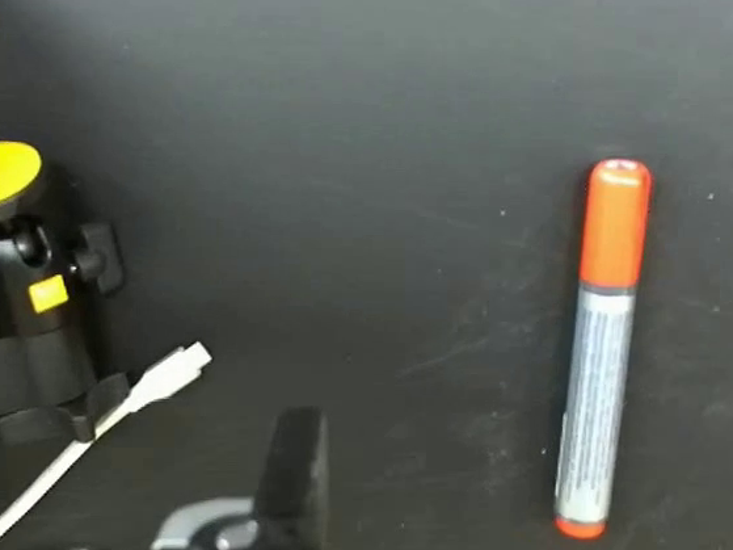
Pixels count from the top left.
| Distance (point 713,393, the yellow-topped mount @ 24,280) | 22 cm |
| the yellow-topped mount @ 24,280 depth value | 29 cm |
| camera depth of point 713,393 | 32 cm |
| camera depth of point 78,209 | 32 cm |
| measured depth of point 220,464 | 35 cm |
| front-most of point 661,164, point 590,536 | point 661,164 |
